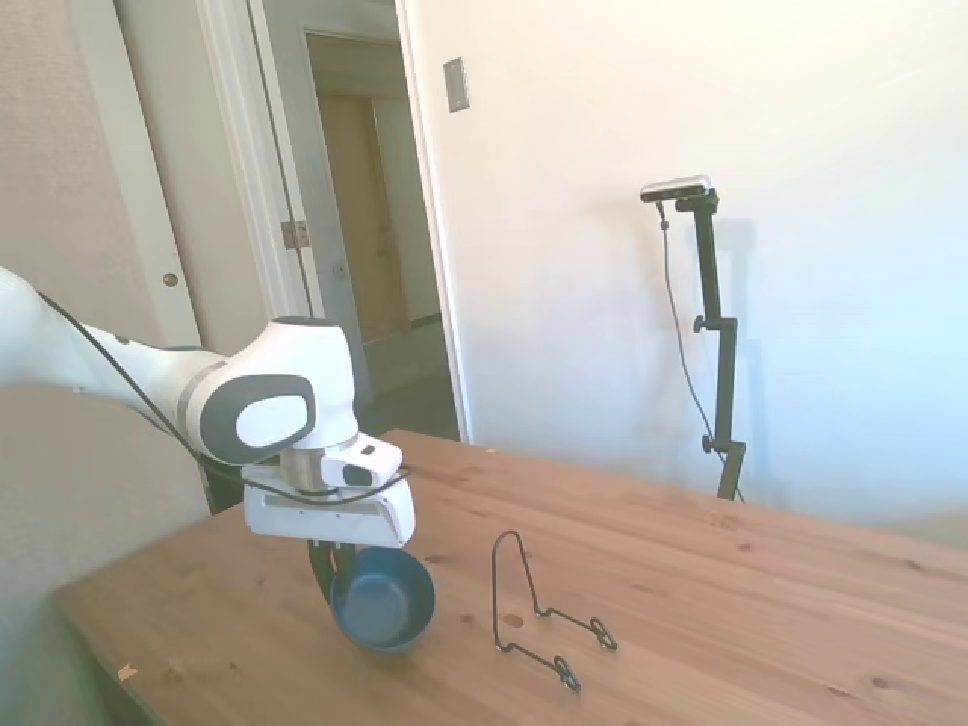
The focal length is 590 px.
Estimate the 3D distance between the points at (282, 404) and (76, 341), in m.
0.183
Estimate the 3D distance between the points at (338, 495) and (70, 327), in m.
0.300
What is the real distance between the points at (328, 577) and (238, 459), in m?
0.224
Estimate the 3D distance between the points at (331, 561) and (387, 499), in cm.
12.6
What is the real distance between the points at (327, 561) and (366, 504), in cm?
10.1
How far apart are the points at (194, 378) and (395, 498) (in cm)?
23.4
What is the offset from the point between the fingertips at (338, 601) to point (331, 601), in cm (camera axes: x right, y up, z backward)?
-0.4, 0.5, 1.2
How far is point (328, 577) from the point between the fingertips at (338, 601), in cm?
4.2
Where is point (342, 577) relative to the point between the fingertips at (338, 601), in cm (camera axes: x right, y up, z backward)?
1.1, 3.8, 2.5
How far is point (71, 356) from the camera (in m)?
0.522
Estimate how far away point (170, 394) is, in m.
0.574
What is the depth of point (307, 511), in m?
0.669
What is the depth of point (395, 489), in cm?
64.3
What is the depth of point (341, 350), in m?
0.621
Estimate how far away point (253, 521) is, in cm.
69.0
